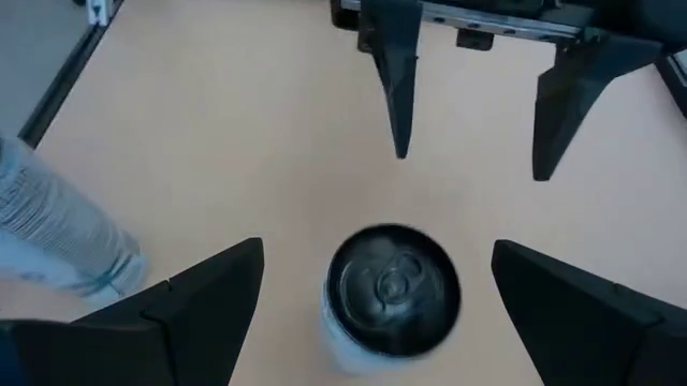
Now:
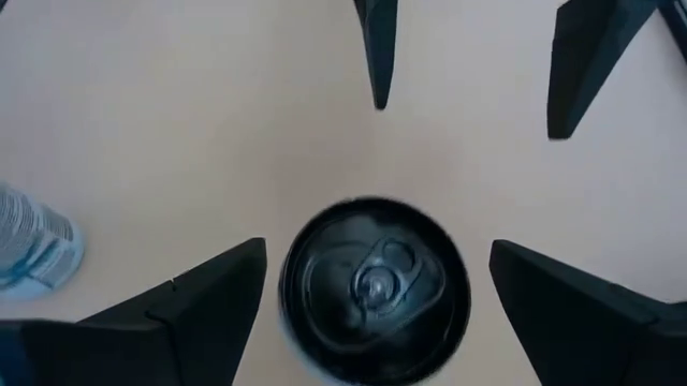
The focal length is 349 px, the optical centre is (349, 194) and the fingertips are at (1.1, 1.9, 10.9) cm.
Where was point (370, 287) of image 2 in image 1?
[388, 287]
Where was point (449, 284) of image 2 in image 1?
[445, 288]
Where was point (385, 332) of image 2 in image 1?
[399, 318]
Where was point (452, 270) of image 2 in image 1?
[448, 278]
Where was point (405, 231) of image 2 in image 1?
[414, 249]
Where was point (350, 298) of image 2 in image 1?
[374, 294]
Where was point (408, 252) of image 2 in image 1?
[416, 264]
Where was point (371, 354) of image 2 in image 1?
[389, 333]
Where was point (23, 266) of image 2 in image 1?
[107, 275]
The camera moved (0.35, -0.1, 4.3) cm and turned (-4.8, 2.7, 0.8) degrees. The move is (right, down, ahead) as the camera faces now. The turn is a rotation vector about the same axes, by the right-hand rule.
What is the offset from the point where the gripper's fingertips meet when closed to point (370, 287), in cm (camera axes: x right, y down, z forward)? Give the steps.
Match in image 1: (388, 287)
Lens distortion: small
Without the rotation = (388, 287) rotated by (4.8, -2.7, -0.8) degrees = (372, 256)
Disparity in y = 256 - 287 = -31 px
Pixels from centre = 256 - 194 = 62 px
Depth = (focal length × move down - pixels from centre × move ahead) / disparity = (349 × (-0.1) - 62 × 4.3) / (-31) = (-34.9 - 266.6) / (-31) = -301.5 / (-31) = 9.7 cm
Right of the camera = (x - centre x) × depth / focal length = (370 - 349) × 9.7 / 349 = 0.6 cm
Down from the camera = (y - centre y) × depth / focal length = (287 - 194) × 9.7 / 349 = 2.6 cm
From the fingertips = (right, down, depth) - fingertips = (0.6, 2.6, 9.7) - (1.1, 1.9, 10.9) = (-0.5, 0.7, -1.2) cm
Between the fingers? yes
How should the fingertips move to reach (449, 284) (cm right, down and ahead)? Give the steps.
Match in image 1: (445, 288)
Lens distortion: small
Without the rotation = (445, 288) rotated by (4.8, -2.7, -0.8) degrees = (427, 255)
Disparity in y = 255 - 284 = -29 px
Pixels from centre = 255 - 194 = 61 px
Depth = (focal length × move down - pixels from centre × move ahead) / disparity = (349 × (-0.1) - 61 × 4.3) / (-29) = (-34.9 - 262.3) / (-29) = -297.2 / (-29) = 10.2 cm
Right of the camera = (x - centre x) × depth / focal length = (449 - 349) × 10.2 / 349 = 2.9 cm
Down from the camera = (y - centre y) × depth / focal length = (284 - 194) × 10.2 / 349 = 2.6 cm
From the fingertips = (right, down, depth) - fingertips = (2.9, 2.6, 10.2) - (1.1, 1.9, 10.9) = (1.8, 0.7, -0.7) cm
Between the fingers? yes
